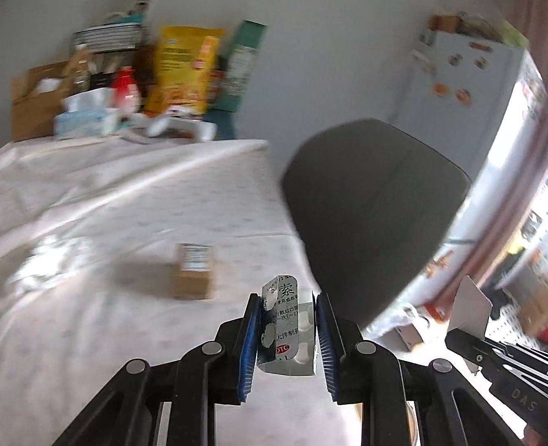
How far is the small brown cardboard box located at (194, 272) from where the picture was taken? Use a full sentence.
The small brown cardboard box located at (194, 272) appears at a camera distance of 7.7 inches.

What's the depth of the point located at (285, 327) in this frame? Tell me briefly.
The point located at (285, 327) sits 3.8 inches from the camera.

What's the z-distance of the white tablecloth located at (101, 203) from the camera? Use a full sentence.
The z-distance from the camera to the white tablecloth located at (101, 203) is 10.5 inches.

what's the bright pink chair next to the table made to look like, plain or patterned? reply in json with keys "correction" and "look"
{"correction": "the chair is dark grey, not pink", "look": "plain"}

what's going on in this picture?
a black robot gripper is holding a shiny silvery packet beside a table with a white cover, with a dark chair next to it and a cluster of household items at the back.

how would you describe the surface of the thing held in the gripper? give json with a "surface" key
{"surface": "shiny and crinkled, silvery with some darker printed-looking marks"}

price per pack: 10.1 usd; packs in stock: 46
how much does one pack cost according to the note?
one pack costs 10.1 usd.

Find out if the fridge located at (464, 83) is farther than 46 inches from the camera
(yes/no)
No.

